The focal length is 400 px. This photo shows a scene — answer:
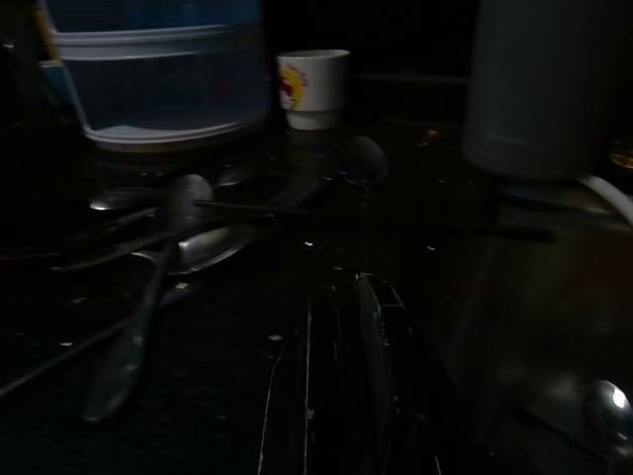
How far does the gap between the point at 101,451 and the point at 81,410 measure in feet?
0.076

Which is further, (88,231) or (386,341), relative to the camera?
(88,231)

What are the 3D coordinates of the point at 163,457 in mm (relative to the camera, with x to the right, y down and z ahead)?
(-48, 72, 126)

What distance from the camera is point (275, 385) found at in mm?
72

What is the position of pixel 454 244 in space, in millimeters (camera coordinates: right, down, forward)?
(82, 9, 234)

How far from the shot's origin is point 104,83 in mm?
443

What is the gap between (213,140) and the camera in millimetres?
440

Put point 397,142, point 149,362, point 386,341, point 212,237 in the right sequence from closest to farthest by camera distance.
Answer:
1. point 386,341
2. point 149,362
3. point 212,237
4. point 397,142

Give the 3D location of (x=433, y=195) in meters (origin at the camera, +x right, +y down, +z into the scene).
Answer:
(0.090, -0.026, 0.304)

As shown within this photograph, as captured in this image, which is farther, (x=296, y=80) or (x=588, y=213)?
(x=296, y=80)

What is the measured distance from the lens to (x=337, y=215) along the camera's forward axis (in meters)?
0.271

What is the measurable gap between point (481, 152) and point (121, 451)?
0.322m

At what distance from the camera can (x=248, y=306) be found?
0.191 metres

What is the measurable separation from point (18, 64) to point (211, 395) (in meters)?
0.443

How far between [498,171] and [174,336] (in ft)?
0.926

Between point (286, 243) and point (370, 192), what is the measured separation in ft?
0.308

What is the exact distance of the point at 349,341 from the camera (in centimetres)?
8.2

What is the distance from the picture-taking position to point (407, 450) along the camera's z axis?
60 mm

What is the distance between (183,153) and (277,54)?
187 millimetres

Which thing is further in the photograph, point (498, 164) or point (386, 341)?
point (498, 164)

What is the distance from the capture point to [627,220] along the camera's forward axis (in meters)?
0.286

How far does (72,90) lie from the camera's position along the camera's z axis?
1.434ft

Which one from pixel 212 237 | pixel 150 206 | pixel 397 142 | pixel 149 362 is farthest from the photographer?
pixel 397 142
